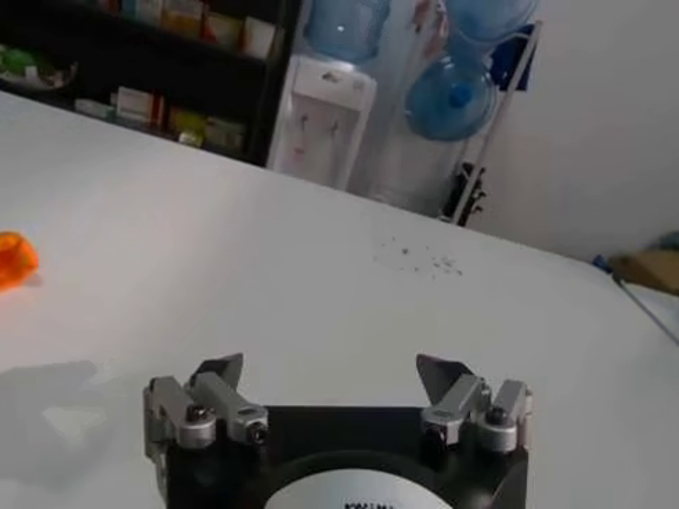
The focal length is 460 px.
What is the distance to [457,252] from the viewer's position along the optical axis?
2.064 feet

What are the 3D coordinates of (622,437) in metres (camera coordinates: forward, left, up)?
(0.388, -0.232, -0.151)

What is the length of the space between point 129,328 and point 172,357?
1.65 inches

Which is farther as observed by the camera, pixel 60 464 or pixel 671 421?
pixel 671 421

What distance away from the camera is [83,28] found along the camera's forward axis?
172.8 cm

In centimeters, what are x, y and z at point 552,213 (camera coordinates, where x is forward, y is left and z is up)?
(203.6, -91.4, 17.5)

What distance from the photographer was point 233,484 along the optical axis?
0.413 feet

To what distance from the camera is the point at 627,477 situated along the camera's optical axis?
0.345 meters

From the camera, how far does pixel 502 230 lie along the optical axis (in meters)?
2.080

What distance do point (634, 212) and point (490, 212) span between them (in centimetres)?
59.3

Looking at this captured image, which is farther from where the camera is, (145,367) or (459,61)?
(459,61)

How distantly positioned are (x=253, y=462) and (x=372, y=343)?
0.266 m

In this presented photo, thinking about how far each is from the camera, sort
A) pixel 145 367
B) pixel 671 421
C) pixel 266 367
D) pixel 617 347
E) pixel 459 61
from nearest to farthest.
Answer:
pixel 145 367, pixel 266 367, pixel 671 421, pixel 617 347, pixel 459 61

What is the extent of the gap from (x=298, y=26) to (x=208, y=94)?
1.460 feet

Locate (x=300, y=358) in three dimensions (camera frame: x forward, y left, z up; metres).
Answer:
(0.349, 0.030, -0.080)

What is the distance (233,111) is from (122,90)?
43.3cm

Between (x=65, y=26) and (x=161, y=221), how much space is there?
177.1 centimetres

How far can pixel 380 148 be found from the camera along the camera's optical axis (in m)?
1.928

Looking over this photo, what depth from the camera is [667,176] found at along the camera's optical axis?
1.944 meters

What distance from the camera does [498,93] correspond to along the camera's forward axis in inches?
60.66

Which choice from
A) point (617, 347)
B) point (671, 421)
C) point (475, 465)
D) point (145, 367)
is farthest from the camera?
point (617, 347)

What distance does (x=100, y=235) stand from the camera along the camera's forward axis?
0.407 m

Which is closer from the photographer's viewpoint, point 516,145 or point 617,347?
point 617,347
